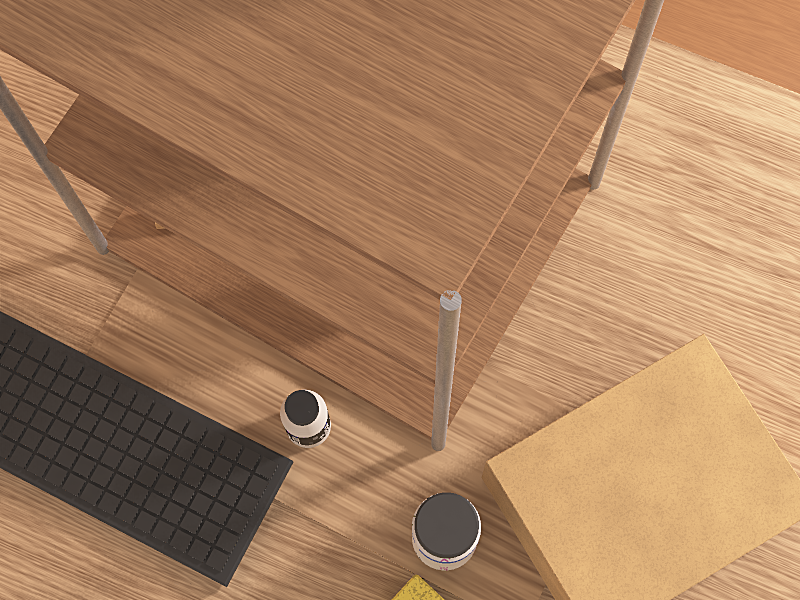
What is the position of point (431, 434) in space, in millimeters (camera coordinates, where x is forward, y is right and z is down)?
(1431, 29, 126)

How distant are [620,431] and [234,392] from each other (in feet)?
1.211

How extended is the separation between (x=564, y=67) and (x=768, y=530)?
1.741 feet

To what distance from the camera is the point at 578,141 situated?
1239 mm

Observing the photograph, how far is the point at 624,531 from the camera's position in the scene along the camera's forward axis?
1324 millimetres

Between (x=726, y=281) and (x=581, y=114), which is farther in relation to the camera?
(x=726, y=281)

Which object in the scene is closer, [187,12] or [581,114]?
[187,12]

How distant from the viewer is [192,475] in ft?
4.658

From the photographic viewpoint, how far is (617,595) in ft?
4.298

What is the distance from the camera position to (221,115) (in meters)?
0.978

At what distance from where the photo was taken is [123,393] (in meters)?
1.441

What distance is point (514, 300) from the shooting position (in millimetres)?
1464

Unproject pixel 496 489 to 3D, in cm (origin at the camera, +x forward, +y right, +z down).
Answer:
(137.6, 8.7, 17.0)

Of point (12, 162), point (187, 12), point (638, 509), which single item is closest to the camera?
point (187, 12)

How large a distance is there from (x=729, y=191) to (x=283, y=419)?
49.7 cm

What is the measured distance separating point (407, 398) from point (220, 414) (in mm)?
178

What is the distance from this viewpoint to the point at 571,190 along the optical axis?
4.898ft
